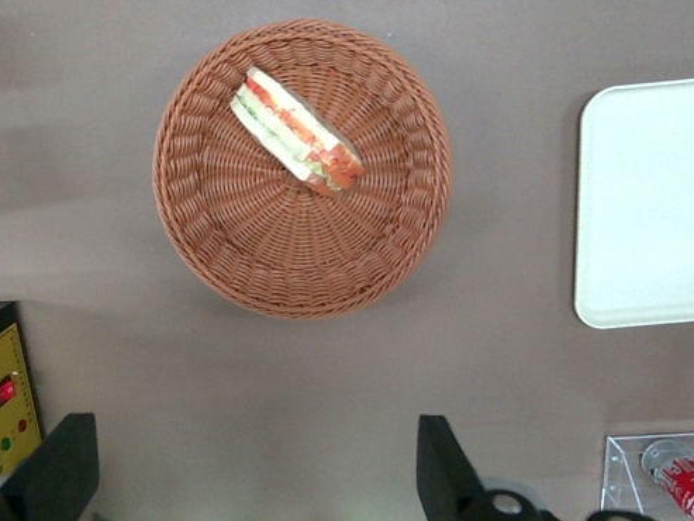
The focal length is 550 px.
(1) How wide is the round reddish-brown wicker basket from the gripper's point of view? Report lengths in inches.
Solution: 11.5 inches
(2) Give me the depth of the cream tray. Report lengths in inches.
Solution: 23.0 inches
